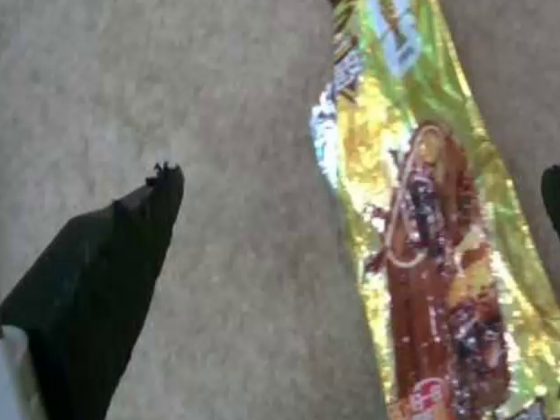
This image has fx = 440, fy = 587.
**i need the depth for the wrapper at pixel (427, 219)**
Roughly 17 cm.

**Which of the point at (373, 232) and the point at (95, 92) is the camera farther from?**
The point at (95, 92).

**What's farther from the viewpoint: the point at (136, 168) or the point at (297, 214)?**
The point at (136, 168).

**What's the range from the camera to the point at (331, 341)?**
Roughly 19 cm.

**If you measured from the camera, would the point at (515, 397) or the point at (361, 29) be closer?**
The point at (515, 397).

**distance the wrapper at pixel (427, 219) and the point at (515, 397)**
Roughly 6 cm.

